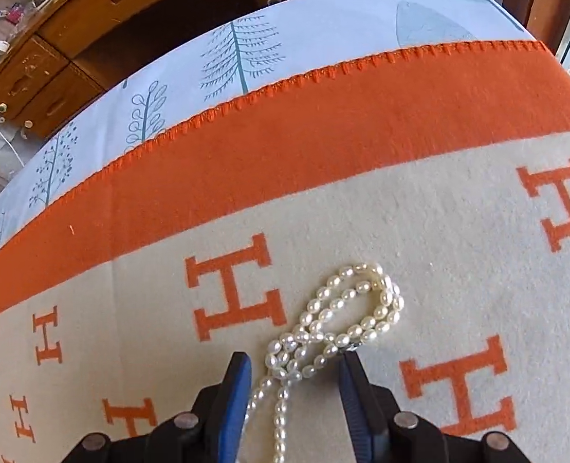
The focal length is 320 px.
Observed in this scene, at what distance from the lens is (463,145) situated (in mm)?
133

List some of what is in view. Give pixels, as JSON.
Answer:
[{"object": "white pearl necklace", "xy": [334, 316]}]

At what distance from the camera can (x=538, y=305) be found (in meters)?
0.101

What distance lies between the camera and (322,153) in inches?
6.04

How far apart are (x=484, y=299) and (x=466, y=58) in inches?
5.66

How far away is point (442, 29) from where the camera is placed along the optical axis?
0.530 feet

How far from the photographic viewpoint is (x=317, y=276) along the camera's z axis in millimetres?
135

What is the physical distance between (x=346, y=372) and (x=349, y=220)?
0.066m

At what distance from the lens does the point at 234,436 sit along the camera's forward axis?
0.236 ft

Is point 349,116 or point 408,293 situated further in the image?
point 349,116

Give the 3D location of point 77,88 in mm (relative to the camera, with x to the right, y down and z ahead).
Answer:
(-602, -446, 707)

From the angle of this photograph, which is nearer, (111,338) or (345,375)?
(345,375)

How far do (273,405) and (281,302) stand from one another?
4.7cm

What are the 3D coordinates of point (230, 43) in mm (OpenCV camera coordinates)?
(-43, -150, 214)

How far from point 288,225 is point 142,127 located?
14.7 centimetres

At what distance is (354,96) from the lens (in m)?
0.159

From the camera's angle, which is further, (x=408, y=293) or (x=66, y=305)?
(x=66, y=305)

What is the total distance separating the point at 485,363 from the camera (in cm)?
10.2
